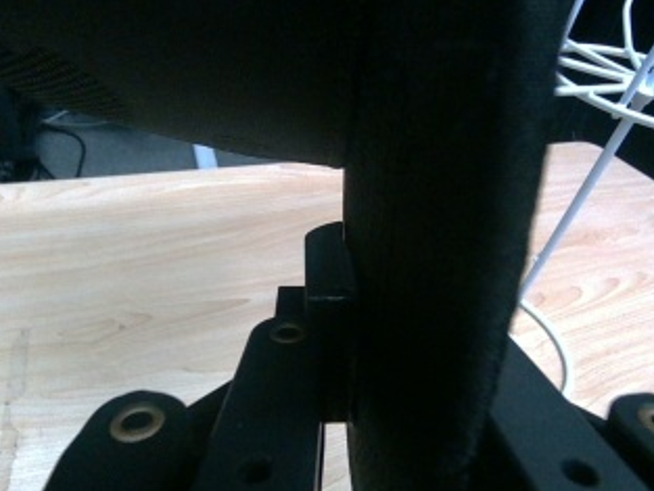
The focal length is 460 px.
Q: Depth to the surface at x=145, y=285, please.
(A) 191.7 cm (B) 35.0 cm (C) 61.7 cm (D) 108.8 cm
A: (B)
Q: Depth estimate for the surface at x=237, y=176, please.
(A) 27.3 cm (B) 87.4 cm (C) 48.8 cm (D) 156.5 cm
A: (C)
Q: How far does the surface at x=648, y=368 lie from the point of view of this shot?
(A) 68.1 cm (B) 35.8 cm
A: (B)
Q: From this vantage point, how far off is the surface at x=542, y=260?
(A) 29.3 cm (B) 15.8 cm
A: (A)
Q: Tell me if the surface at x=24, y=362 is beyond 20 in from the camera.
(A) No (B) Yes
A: (A)
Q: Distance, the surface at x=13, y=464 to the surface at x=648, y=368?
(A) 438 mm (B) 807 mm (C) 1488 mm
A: (A)
